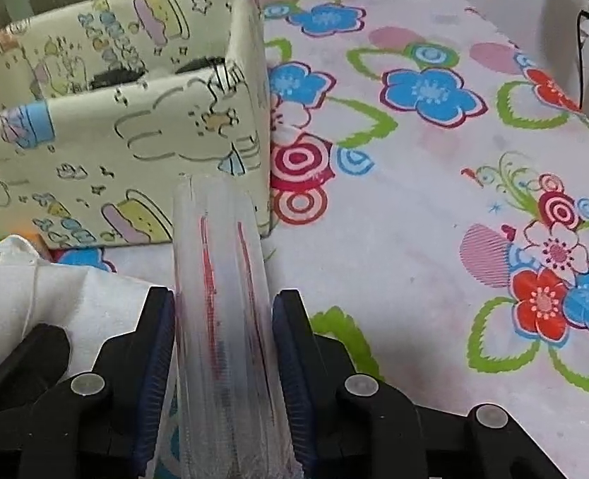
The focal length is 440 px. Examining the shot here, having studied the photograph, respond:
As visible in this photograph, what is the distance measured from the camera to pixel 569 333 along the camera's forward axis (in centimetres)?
17.2

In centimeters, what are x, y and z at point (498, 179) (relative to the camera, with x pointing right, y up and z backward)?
(12.4, 3.3, -23.9)

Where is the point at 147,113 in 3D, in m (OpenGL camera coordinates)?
(-0.058, 0.050, -0.160)

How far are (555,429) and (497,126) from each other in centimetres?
20.2

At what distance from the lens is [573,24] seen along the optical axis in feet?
2.164

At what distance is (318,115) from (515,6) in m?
0.614

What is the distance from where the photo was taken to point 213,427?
106mm

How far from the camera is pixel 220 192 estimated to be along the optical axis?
0.524 feet

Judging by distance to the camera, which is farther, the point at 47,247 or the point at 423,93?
the point at 423,93

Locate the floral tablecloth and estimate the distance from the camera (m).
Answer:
(473, 203), 0.229 m

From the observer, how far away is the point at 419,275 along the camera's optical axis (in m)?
0.203

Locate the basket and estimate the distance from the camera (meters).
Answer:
(85, 147), 0.170 meters

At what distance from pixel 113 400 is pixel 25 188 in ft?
0.520

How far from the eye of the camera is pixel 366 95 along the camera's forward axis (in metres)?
0.306

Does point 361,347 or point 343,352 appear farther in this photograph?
point 361,347

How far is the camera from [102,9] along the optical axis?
252mm

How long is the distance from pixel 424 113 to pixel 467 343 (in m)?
0.170

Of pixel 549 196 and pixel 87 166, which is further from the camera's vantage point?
pixel 549 196

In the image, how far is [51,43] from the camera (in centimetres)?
26.1
